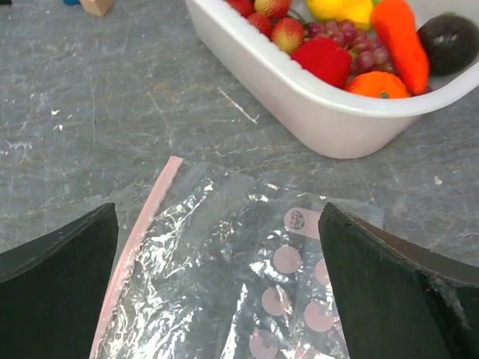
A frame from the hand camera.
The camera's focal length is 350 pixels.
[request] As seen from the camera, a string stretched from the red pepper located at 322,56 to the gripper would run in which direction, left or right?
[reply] Left
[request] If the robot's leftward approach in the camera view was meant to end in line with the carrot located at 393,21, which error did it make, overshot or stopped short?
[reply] Overshot
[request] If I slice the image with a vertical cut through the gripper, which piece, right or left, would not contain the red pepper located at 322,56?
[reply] Left
